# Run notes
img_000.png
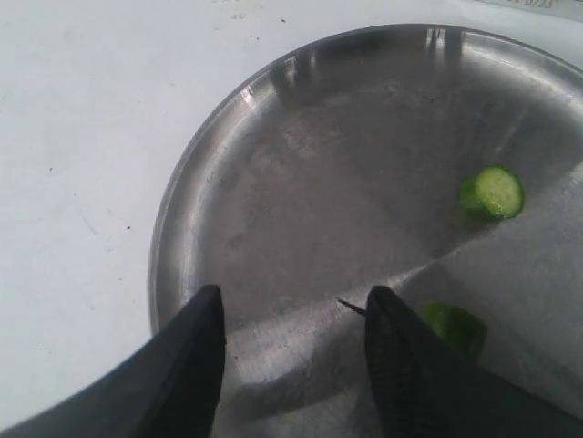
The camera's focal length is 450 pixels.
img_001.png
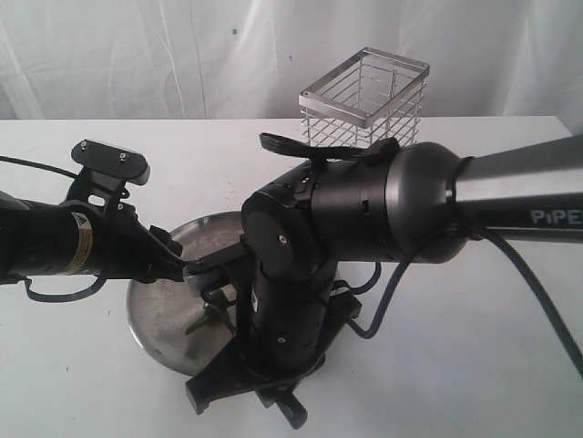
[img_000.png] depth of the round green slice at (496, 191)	19 cm.
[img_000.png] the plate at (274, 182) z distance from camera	23 cm.
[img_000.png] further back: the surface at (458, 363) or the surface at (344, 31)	The surface at (344, 31).
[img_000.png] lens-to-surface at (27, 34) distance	27 cm.
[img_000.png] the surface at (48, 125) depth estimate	24 cm.
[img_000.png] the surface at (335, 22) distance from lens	27 cm.
